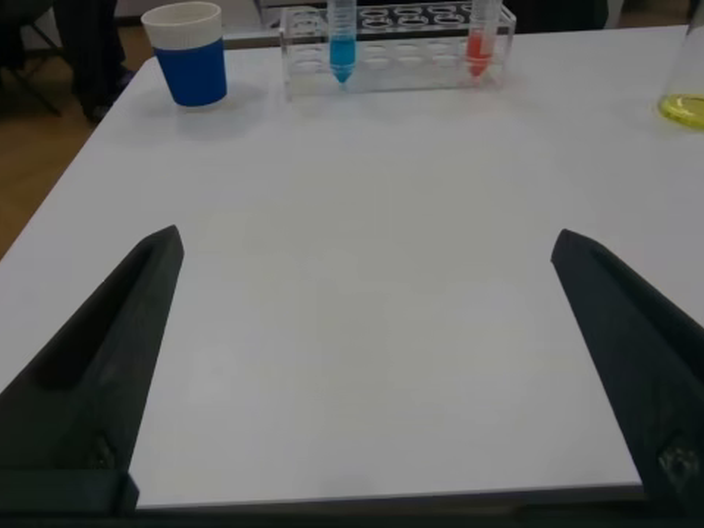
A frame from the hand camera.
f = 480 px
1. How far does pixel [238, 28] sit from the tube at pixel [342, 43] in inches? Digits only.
68.8
